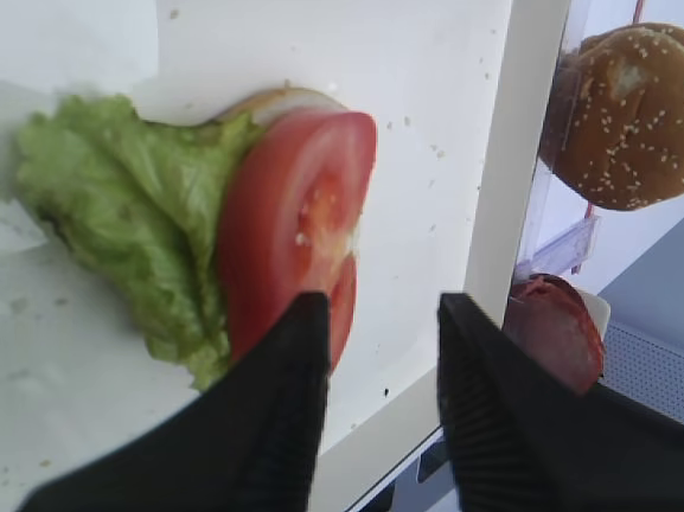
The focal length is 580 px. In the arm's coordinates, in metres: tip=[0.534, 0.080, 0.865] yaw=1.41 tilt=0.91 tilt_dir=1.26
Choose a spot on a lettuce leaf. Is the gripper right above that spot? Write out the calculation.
Lettuce leaf: pixel (130, 189)
Going straight down, the gripper lands at: (252, 265)
Gap right in the picture ≈ -0.013 m
Gap up in the picture ≈ 0.019 m
Picture right, in the arm's axes = (cos(yaw), sin(yaw)) = (cos(1.41), sin(1.41)) = (0.160, 0.987)
Picture up, in the arm's axes = (-sin(yaw), cos(yaw)) = (-0.987, 0.160)
Move = gap right × picture right + gap up × picture up = -0.013 × (0.160, 0.987) + 0.019 × (-0.987, 0.160) = (-0.021, -0.010) m
Goal = tip + move = (0.534, 0.080) + (-0.021, -0.010) = (0.513, 0.070) m
Length of the move = √((-0.021)² + (-0.010)²) = 0.023 m
Lined up (within 0.02 m)? 0.023 ≥ 0.02, so no
